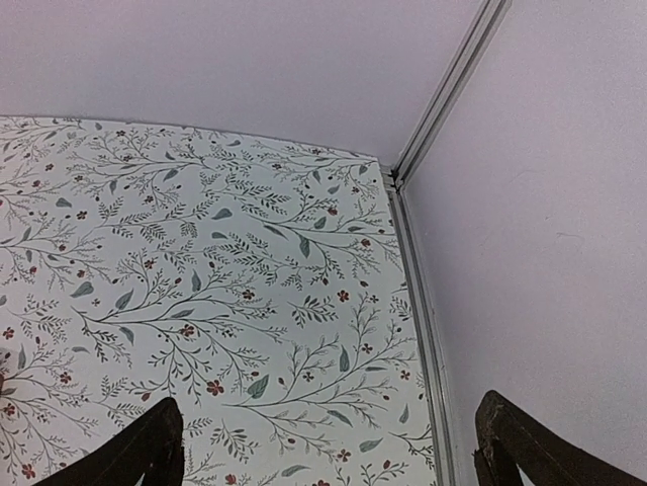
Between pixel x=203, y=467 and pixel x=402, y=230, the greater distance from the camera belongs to pixel x=402, y=230.
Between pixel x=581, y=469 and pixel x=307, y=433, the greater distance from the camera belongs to pixel x=307, y=433.
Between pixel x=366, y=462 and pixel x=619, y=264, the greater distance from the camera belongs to pixel x=366, y=462.
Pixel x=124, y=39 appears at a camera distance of 17.0 inches.
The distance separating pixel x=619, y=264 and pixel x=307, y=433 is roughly 14.2 inches.
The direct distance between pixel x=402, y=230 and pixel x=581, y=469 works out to 21.4 inches.
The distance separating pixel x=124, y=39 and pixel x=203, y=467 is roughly 24.2 inches.
